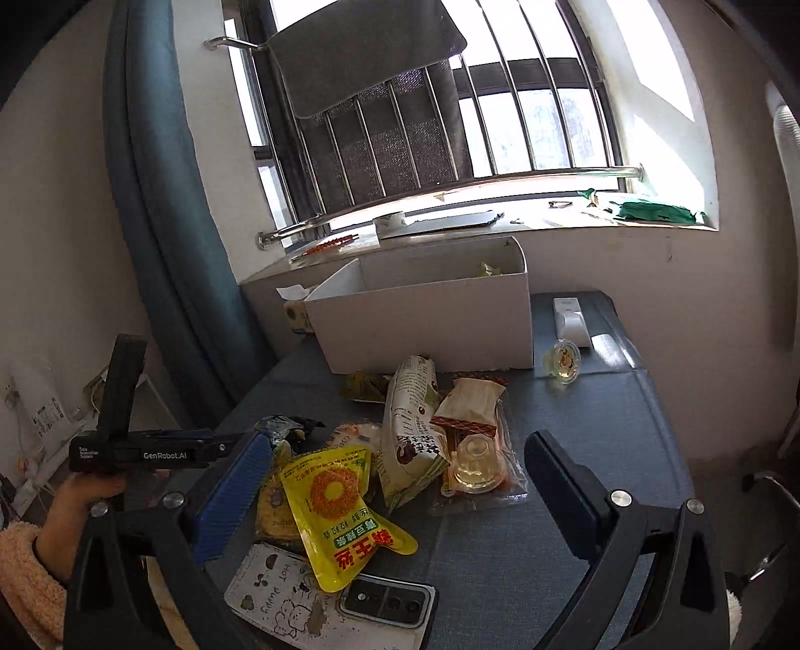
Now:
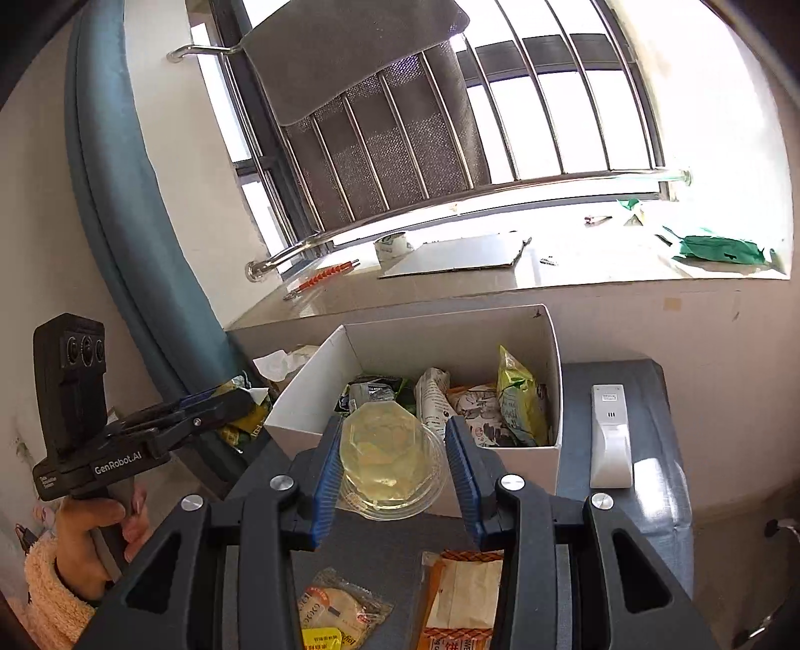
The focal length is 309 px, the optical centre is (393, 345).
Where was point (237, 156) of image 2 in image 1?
[255, 141]
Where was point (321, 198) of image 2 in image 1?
[325, 185]
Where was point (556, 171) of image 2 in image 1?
[528, 170]
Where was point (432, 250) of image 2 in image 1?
[423, 224]
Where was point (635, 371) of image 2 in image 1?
[587, 296]
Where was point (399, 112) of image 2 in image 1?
[401, 115]
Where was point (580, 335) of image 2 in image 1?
[541, 269]
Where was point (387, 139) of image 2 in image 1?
[388, 137]
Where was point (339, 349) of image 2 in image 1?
[354, 275]
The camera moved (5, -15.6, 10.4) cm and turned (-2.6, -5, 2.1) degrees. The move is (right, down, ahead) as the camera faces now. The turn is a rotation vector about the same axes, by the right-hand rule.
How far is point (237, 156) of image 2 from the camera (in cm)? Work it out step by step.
Same point in image 1: (255, 141)
Lens distortion: too large to triangulate
Depth by eye ≈ 79.6 cm
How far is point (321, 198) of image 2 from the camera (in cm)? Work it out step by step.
Same point in image 1: (325, 185)
Lens distortion: too large to triangulate
Depth by eye ≈ 90.2 cm
